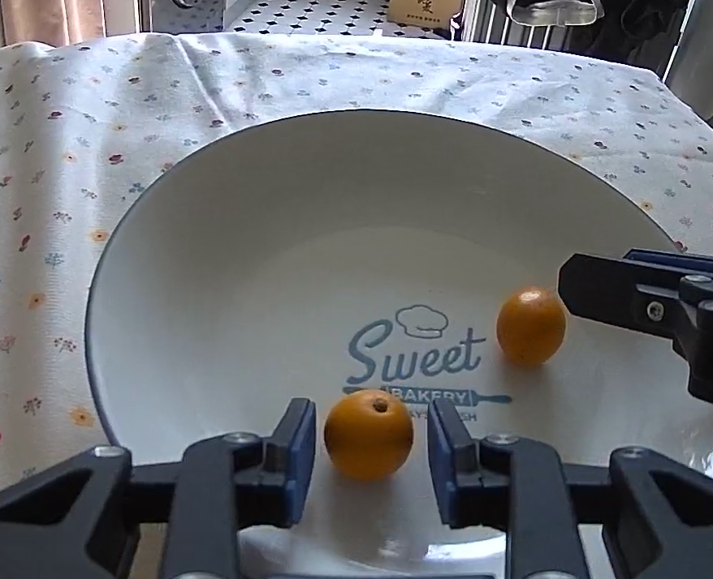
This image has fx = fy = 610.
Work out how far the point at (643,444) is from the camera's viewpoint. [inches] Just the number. 6.6
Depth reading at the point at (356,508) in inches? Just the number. 6.3
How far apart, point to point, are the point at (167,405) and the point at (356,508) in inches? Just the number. 2.3
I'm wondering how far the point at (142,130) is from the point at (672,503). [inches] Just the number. 11.1
